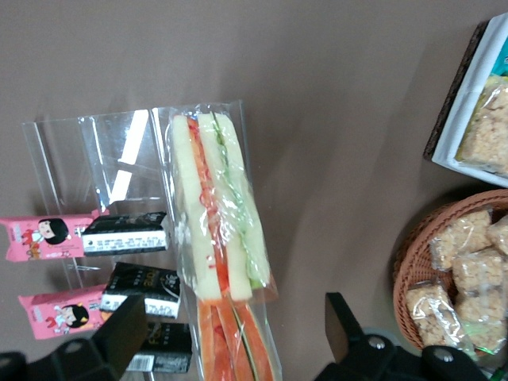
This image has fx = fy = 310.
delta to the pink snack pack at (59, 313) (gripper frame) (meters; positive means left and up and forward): [+0.23, -0.12, +0.20]
